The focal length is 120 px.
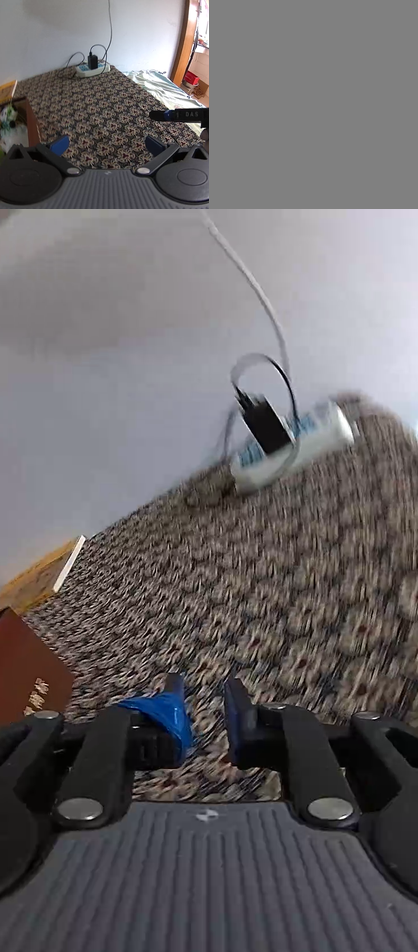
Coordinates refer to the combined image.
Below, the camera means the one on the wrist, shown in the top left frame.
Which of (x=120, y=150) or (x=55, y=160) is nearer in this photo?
(x=55, y=160)

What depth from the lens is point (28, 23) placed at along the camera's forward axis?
0.43 metres

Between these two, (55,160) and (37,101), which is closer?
(55,160)

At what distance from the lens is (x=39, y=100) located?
0.44 m

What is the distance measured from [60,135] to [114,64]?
69.9 cm

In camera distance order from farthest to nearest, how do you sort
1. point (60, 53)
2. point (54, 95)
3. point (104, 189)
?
1. point (60, 53)
2. point (54, 95)
3. point (104, 189)

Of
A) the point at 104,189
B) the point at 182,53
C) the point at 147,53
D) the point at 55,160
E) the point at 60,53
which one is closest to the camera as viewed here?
the point at 104,189

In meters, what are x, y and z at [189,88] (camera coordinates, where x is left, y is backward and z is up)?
(-1.392, -1.599, 0.270)

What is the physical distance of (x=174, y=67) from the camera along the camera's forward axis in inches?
49.58

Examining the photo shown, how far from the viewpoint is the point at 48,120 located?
360 millimetres

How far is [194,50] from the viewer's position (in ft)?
3.85

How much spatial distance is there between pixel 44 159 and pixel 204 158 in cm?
12.0

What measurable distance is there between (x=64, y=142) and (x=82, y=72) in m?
0.48

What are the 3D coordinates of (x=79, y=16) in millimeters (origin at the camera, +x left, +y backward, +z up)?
(151, -542, 511)

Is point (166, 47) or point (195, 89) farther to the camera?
point (195, 89)

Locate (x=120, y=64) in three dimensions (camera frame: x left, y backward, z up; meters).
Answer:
(-0.119, -0.890, 0.313)

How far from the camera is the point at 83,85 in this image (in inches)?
20.58

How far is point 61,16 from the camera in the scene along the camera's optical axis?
1.636ft

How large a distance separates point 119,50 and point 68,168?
0.88 m

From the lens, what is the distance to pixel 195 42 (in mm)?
1091

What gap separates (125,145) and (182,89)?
190.0 cm

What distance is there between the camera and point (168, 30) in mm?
886

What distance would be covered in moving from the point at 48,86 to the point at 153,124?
0.48m
